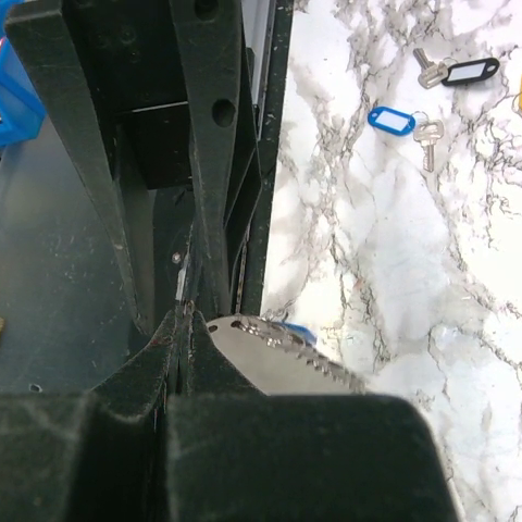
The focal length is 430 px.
> Which way does the blue-tagged travel if it's shoved outward, away from the photo's middle, left or right?
Right
> If someone wants the gripper to back off from the black-tagged, which way, left or right, should they move it in the camera's view?
Left
